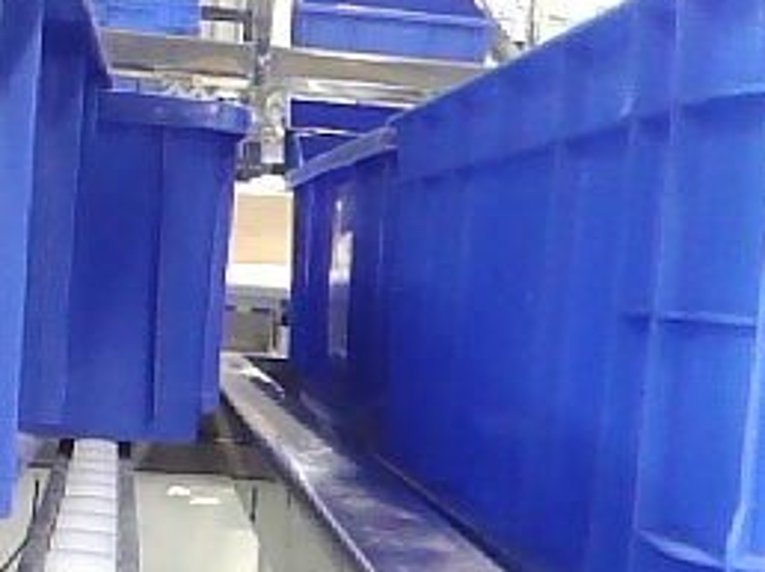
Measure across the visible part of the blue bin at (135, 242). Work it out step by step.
True span ≈ 18.9 cm
Edge pixels: (113, 436), (153, 95)
Span in pixels = sqrt((153 - 113)^2 + (436 - 95)^2) = 343 px
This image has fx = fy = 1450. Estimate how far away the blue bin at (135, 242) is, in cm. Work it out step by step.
Depth = focal length * true span / span in pixels = 1450 * 18.9 / 343 = 79.9 cm
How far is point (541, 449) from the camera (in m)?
0.457
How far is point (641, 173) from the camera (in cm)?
37.6
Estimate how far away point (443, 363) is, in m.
0.603
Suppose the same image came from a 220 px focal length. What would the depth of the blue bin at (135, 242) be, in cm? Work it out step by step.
Depth = focal length * true span / span in pixels = 220 * 18.9 / 343 = 12.1 cm
